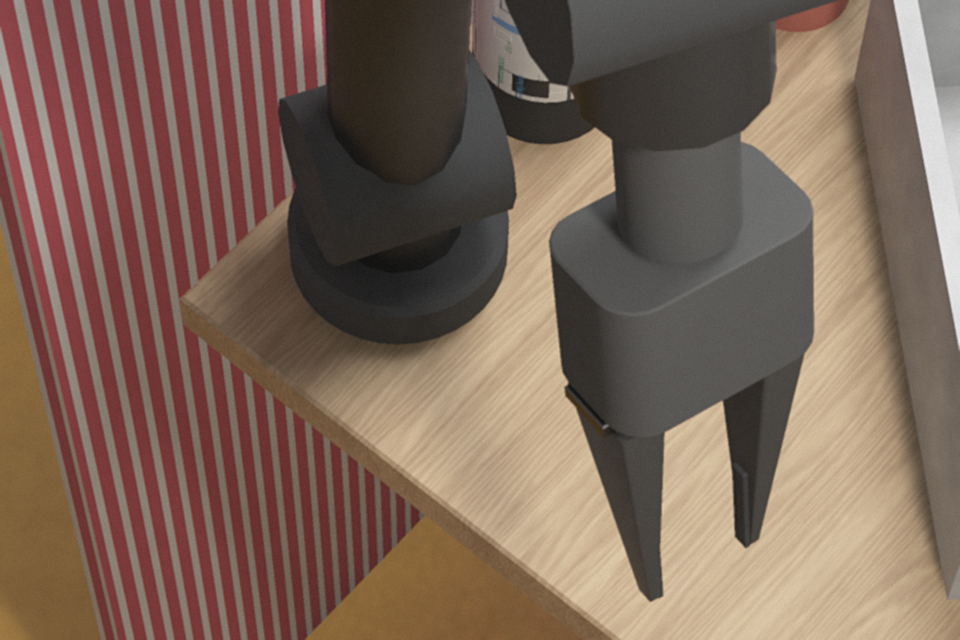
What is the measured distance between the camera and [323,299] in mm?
1523

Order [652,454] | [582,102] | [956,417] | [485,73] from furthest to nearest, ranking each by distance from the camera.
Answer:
[485,73], [956,417], [652,454], [582,102]

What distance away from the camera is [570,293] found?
3.327ft

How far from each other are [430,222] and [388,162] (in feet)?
0.165

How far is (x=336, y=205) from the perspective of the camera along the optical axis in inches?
56.67

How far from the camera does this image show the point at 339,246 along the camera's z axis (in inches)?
57.23

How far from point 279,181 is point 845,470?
0.471 m

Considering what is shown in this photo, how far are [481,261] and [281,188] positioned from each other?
34.8cm

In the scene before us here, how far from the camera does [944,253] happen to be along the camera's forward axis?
1.429 m

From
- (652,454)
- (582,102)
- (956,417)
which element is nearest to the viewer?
(582,102)

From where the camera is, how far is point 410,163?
4.685ft

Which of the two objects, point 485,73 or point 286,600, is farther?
point 286,600

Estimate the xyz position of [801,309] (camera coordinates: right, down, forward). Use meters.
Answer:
(0.108, -0.004, 1.038)

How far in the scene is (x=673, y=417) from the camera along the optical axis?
3.392ft

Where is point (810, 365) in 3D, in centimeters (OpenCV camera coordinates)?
(16.4, 2.3, 153.6)

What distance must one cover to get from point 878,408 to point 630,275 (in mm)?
545

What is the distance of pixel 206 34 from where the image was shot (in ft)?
5.397

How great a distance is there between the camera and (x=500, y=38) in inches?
60.20

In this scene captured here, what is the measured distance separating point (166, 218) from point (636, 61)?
0.864 metres

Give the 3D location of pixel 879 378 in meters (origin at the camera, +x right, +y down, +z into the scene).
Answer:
(0.198, 0.029, 1.533)

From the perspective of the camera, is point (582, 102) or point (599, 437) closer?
point (582, 102)

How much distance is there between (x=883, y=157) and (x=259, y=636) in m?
0.902

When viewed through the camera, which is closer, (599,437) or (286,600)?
(599,437)
